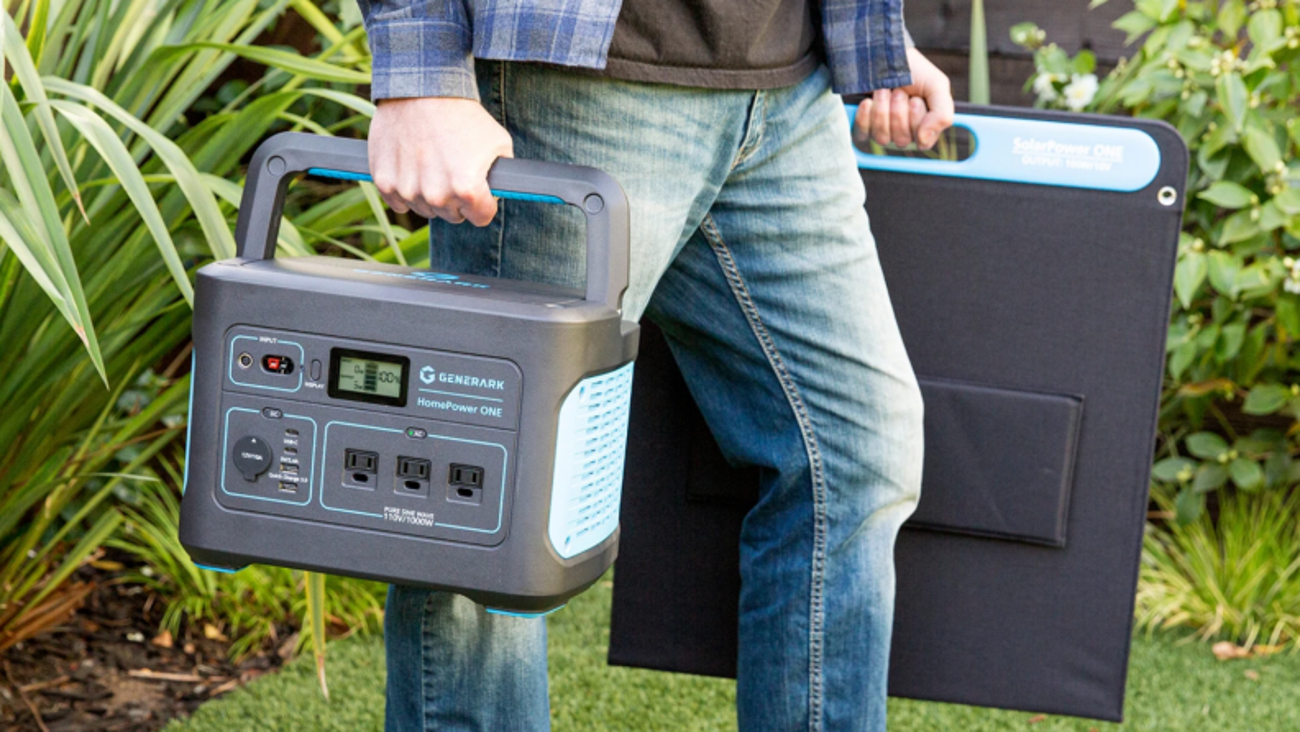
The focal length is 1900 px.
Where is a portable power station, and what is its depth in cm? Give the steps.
Location: (411, 402)
Edge pixels: (194, 373), (624, 432)
Size in pixels = √((624 − 194)² + (432 − 373)²) = 434 px
Physical size ≈ 31.6 cm
Distance from the camera = focal length × physical size ÷ size in pixels = 1900 × 31.6 ÷ 434 = 138.3 cm
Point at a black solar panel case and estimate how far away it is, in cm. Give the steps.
Location: (998, 422)
Edge pixels: (732, 673), (1180, 141)
Size in pixels = √((1180 − 732)² + (673 − 141)²) = 696 px
Physical size ≈ 72.4 cm
Distance from the camera = focal length × physical size ÷ size in pixels = 1900 × 72.4 ÷ 696 = 197.6 cm
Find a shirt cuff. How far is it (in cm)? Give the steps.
Location: (421, 59)
Edge pixels: (371, 50), (473, 69)
Size in pixels = √((473 − 371)² + (69 − 50)²) = 104 px
Physical size ≈ 7.7 cm
Distance from the camera = focal length × physical size ÷ size in pixels = 1900 × 7.7 ÷ 104 = 140.7 cm
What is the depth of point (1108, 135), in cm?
193.4
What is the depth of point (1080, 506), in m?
1.974
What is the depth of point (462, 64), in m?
1.416
